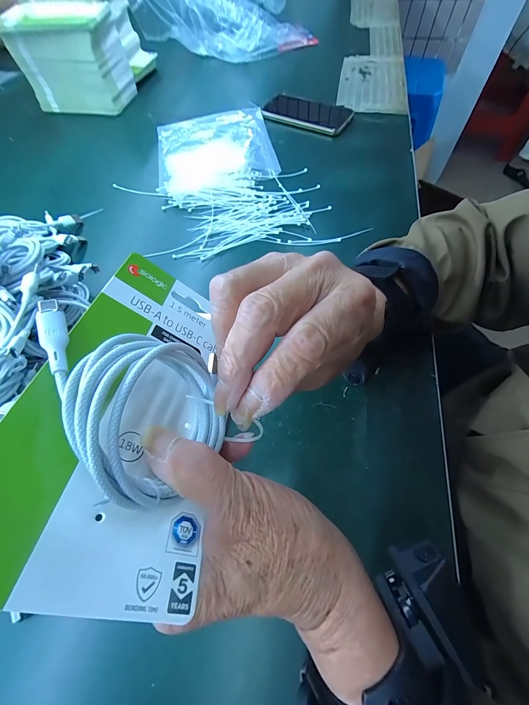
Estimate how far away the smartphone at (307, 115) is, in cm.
54.0
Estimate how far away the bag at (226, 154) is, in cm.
49.3
